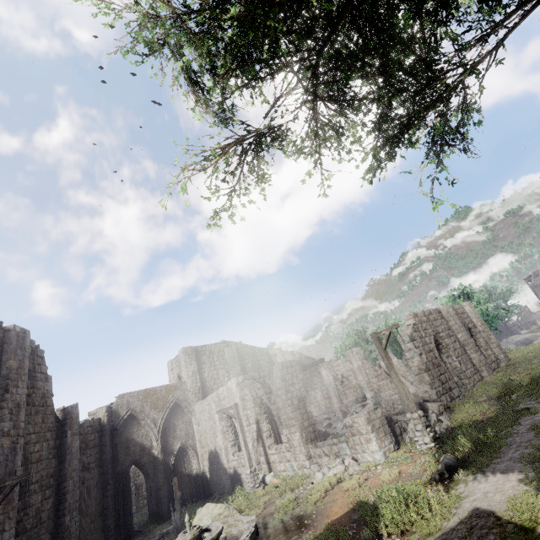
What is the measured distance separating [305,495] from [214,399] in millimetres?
14642

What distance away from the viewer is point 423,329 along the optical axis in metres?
19.0

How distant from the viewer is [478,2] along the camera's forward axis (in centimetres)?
242

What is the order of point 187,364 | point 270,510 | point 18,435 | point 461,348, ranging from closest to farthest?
point 270,510, point 18,435, point 461,348, point 187,364

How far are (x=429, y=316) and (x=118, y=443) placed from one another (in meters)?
26.7

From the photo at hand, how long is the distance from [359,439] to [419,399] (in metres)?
14.5

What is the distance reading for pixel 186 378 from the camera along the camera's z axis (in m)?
27.9

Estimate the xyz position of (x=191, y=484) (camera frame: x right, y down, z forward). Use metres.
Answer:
(-6.88, 18.74, 23.56)

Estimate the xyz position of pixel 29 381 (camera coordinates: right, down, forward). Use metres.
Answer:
(-13.86, 6.43, 15.53)

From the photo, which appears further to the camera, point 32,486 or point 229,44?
point 32,486

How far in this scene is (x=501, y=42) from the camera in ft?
8.91

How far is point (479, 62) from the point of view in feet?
10.6

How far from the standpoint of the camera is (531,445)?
752cm

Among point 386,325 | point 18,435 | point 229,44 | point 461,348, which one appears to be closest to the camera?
point 229,44

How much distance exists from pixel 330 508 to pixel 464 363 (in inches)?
636

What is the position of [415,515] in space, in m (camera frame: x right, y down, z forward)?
(3.33, 5.62, 6.17)

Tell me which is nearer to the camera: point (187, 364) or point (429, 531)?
point (429, 531)

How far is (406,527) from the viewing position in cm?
608

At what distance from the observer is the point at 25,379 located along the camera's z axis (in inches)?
583

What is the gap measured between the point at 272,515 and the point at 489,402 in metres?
11.7

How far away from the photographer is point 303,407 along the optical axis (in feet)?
51.3

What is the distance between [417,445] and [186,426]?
21721 mm

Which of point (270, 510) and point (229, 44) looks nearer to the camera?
point (229, 44)
